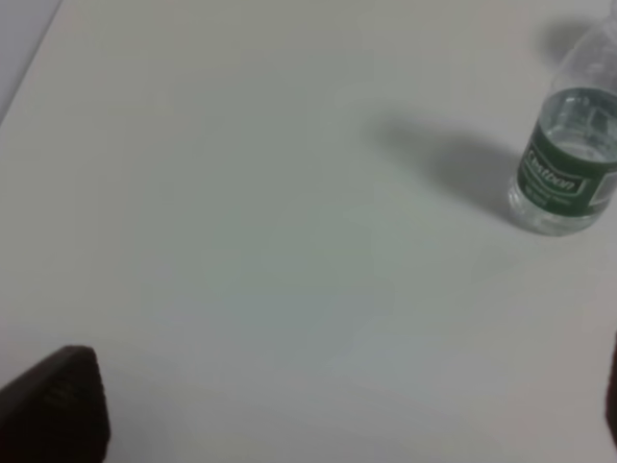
(1) distance from camera to pixel <155, 451>? Reply in plain English.
Solution: From the viewpoint of this photo, pixel <155, 451> is 32.4cm away.
(2) Tell me which of pixel <395, 423> and pixel <540, 216> is more distant from the lens. Reply in plain English.
Solution: When pixel <395, 423> and pixel <540, 216> are compared by camera distance, the farther is pixel <540, 216>.
(3) Can you tell how far pixel <385, 299> is from the camera? Reply in plain English.
Solution: The distance between the lens and pixel <385, 299> is 37.9cm.
(4) Is pixel <401, 430> nearer to the camera than pixel <362, 22>, or the other way round? Reply in plain English.
Solution: Between pixel <362, 22> and pixel <401, 430>, the one closer to the camera is pixel <401, 430>.
(5) depth from camera for pixel <194, 417>
Reply in plain English.
Solution: In this image, the depth of pixel <194, 417> is roughly 33.5cm.
